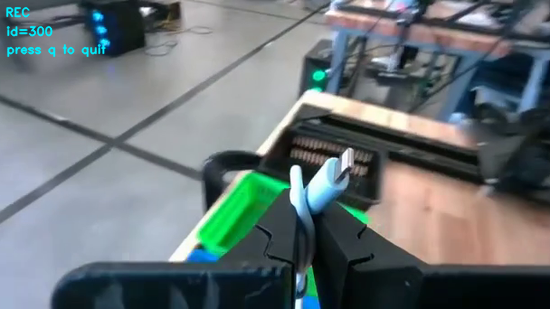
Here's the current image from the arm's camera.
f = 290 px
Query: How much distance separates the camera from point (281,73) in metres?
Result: 3.01 meters
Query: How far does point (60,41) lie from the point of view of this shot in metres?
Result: 3.37 meters
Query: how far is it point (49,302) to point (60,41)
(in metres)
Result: 3.35 meters
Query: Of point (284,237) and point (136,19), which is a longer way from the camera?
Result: Point (136,19)
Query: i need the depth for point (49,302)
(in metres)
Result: 1.11 meters
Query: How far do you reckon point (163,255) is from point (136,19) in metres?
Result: 2.74 meters
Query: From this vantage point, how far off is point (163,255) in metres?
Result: 1.30 meters
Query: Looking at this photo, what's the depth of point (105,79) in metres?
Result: 2.69 meters
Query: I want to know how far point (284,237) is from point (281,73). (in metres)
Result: 3.07 meters
